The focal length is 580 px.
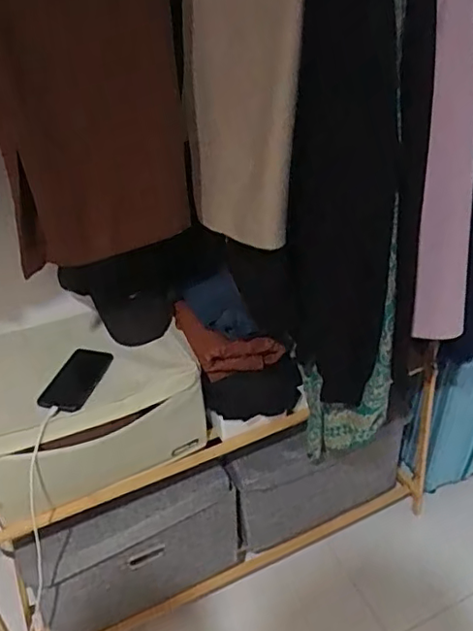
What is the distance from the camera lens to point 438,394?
4.434ft

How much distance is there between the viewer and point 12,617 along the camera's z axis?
55.98 inches

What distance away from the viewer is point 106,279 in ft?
3.880

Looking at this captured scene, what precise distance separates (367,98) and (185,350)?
0.547 m

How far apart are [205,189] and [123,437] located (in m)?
0.449

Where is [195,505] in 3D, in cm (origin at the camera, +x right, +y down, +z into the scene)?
(-8.5, 38.8, 119.4)

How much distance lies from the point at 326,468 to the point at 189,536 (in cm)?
33.0

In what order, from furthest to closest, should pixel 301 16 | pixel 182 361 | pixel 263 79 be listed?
pixel 182 361 > pixel 263 79 > pixel 301 16

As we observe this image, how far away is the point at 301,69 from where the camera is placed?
0.785 metres

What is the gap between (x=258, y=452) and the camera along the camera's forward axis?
4.100 ft

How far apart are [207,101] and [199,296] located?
1.306 ft

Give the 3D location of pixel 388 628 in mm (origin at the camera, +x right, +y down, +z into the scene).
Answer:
(348, 717, 1356)

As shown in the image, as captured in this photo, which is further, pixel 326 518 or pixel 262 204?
pixel 326 518

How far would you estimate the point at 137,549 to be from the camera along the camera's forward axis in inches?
45.96

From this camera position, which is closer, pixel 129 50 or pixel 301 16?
pixel 129 50

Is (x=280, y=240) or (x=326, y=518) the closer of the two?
(x=280, y=240)

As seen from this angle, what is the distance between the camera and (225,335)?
1086 millimetres

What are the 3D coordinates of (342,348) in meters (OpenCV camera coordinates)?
(0.202, 0.063, 1.111)

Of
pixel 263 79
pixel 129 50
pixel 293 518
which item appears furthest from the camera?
pixel 293 518

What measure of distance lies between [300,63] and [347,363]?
564mm

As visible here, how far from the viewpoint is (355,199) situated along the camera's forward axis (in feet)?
3.046

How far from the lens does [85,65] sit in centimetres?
63.2

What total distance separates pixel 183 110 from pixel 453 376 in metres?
0.827
